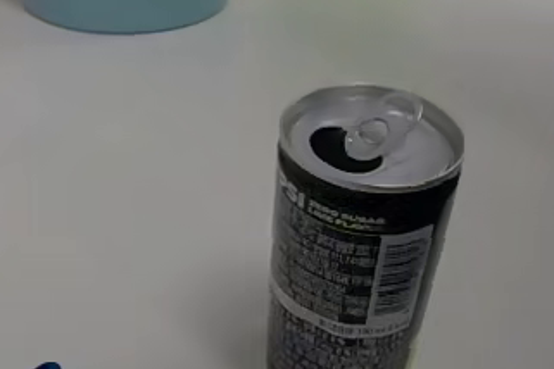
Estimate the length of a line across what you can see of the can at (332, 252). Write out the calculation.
Real size ≈ 4.9 cm
Edges: (272, 248), (437, 259)
Size in pixels = √((437 - 272)² + (259 - 248)²) = 165 px
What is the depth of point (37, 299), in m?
0.265
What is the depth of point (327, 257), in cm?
18.7
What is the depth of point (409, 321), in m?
0.208
